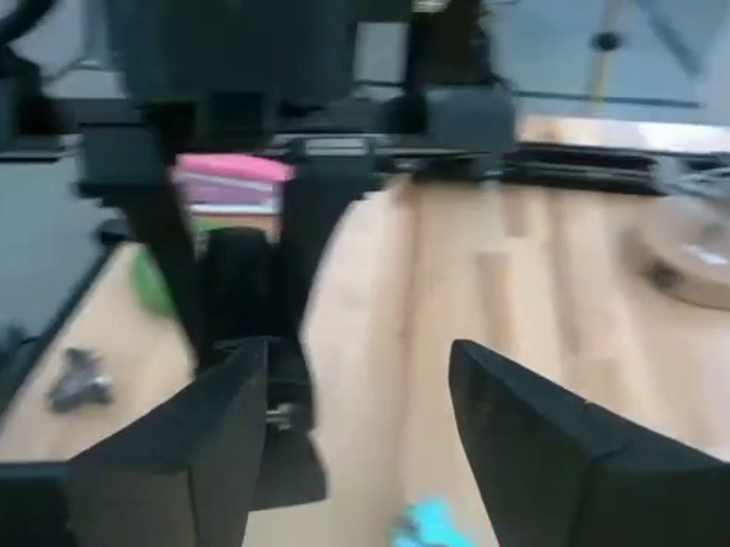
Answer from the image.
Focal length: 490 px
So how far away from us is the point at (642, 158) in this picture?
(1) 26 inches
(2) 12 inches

(1)

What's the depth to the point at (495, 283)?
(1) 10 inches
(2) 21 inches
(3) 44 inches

(2)

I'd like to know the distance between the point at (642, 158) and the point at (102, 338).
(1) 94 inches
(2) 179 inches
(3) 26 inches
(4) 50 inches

(3)

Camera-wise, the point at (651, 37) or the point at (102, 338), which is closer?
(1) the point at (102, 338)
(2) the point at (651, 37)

(1)

